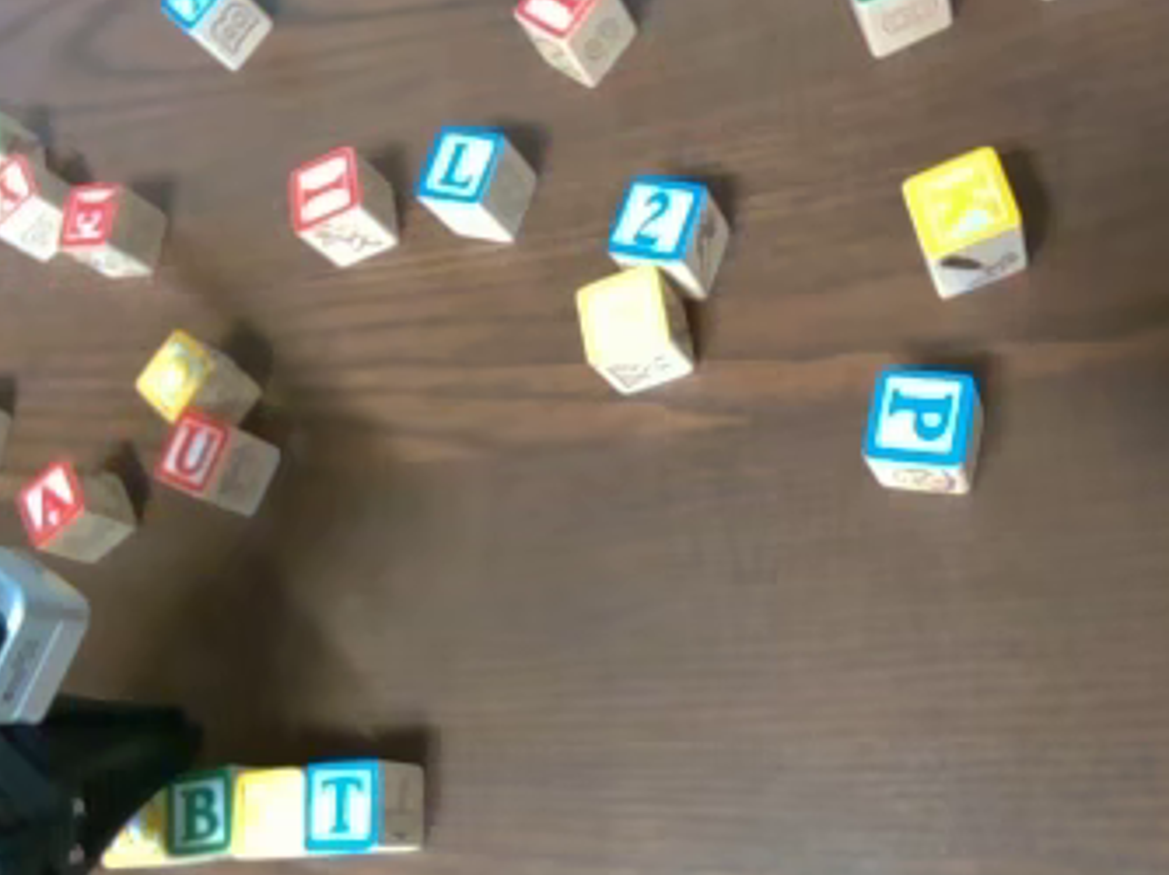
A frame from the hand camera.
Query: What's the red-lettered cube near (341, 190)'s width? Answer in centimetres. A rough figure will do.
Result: Approximately 4 cm.
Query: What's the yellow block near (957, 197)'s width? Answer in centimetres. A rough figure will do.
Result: Approximately 3 cm.
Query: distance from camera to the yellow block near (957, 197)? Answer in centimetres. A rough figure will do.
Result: Looks like 35 cm.
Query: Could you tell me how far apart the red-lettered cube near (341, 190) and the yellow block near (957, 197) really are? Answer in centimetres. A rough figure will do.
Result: approx 24 cm
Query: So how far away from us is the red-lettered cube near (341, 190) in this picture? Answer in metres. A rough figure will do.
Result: Roughly 0.44 m.
